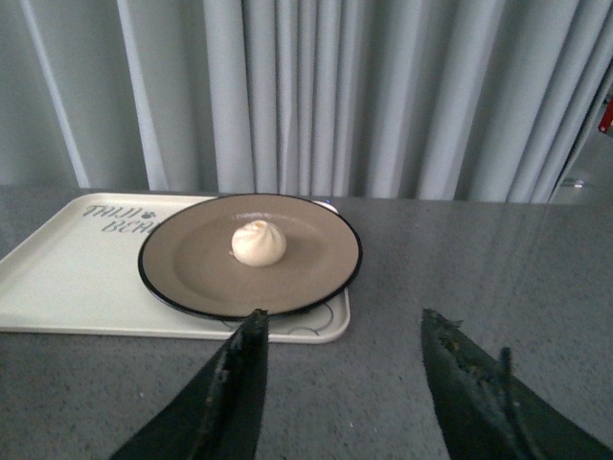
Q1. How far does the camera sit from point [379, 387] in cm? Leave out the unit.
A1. 31.2

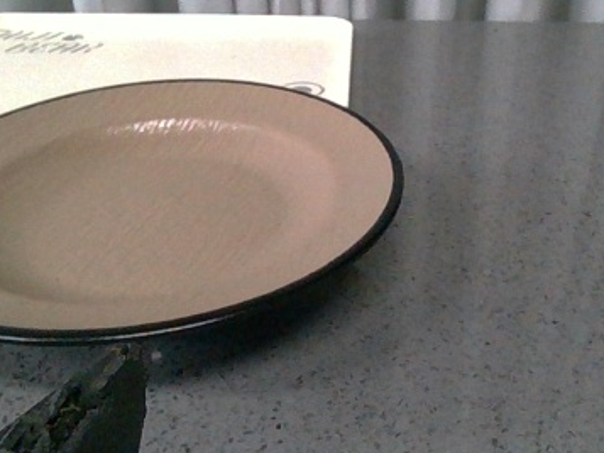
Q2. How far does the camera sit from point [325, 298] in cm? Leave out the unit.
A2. 30.1

